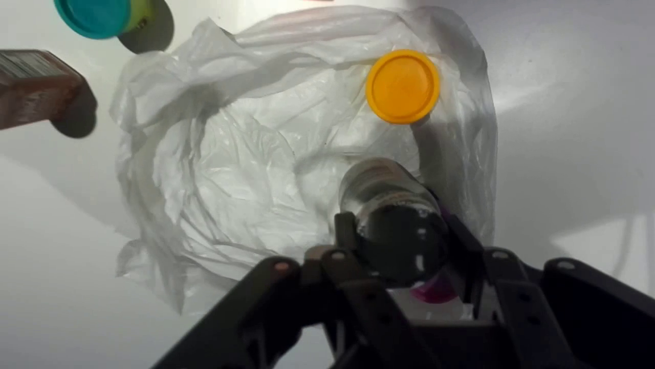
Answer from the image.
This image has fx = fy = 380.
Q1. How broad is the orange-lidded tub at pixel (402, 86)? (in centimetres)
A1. It measures about 5.1 cm.

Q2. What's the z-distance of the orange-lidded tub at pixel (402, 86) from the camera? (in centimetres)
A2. The camera is 26.6 cm from the orange-lidded tub at pixel (402, 86).

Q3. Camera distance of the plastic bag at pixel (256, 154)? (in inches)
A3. That's 13.4 in.

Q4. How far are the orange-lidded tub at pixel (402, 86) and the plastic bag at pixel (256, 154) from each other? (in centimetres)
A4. Close to 14.5 cm.

